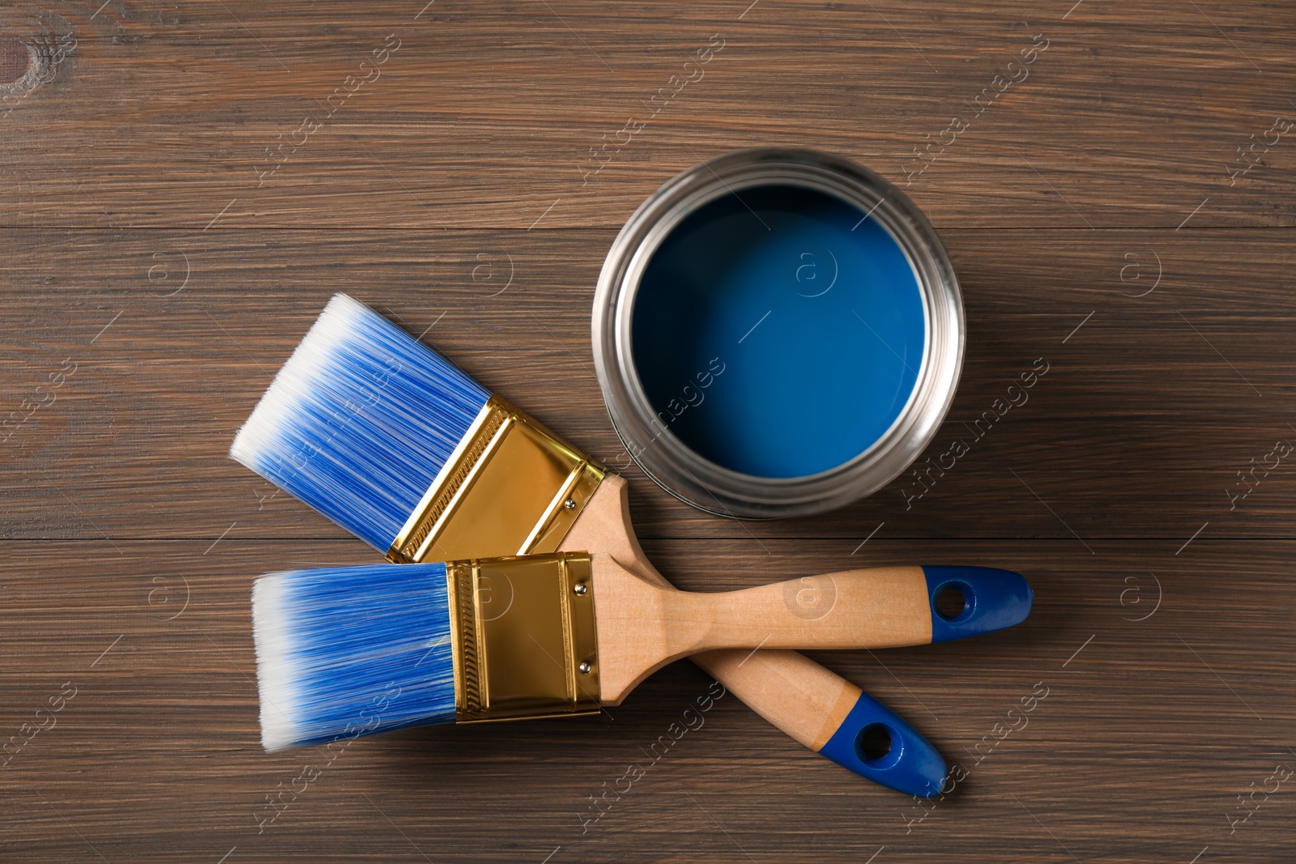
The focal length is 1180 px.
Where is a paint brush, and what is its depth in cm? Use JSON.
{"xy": [511, 501], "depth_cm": 35.9}
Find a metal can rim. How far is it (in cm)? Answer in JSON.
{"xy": [723, 479], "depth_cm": 30.7}
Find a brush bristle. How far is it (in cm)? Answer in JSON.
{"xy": [360, 421], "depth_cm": 36.3}
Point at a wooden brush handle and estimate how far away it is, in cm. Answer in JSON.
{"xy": [790, 613], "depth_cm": 35.1}
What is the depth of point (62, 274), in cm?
38.5
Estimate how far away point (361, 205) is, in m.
0.382
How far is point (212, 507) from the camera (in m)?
0.379
